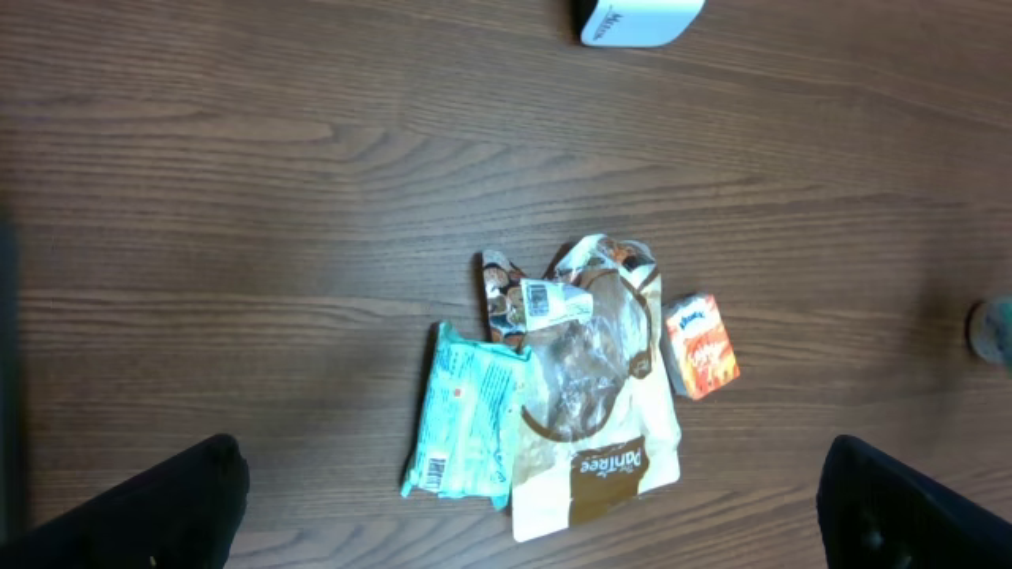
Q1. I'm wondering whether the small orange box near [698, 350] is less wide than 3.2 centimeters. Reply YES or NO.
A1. NO

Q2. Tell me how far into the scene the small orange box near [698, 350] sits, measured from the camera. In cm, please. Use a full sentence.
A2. The small orange box near [698, 350] has a depth from the camera of 41.2 centimeters.

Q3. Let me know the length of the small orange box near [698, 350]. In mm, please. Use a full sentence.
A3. A ruler laid along the small orange box near [698, 350] would read about 77 millimeters.

